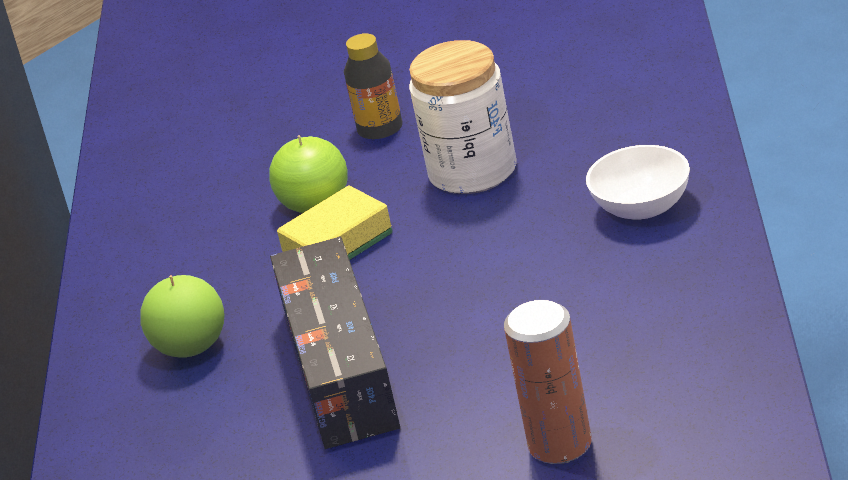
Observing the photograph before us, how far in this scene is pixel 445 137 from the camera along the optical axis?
231.7 cm

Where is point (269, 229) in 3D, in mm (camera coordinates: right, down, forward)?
(-149, -10, 2368)

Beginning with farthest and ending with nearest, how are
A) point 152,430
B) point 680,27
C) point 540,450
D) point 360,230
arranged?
point 680,27 > point 360,230 > point 152,430 > point 540,450

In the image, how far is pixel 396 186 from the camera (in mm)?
2391

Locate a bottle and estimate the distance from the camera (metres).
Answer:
(371,89), 2.436 metres

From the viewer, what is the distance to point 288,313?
2132 millimetres

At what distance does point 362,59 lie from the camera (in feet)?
7.959

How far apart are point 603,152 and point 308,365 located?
1.487ft

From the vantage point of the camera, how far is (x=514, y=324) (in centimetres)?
194.7

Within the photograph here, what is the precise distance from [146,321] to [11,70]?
865mm

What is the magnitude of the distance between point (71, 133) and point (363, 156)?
6.990 ft

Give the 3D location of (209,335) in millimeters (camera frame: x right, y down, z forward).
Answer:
(-191, 85, 2192)

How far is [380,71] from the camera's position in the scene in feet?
7.980

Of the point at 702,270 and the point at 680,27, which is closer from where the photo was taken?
the point at 702,270

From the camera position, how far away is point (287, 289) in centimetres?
216.2

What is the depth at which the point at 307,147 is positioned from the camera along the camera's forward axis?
7.698 ft

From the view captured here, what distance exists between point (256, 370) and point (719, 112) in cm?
54.2

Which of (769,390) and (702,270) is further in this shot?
(702,270)

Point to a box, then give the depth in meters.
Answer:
(335, 343), 2.083 meters
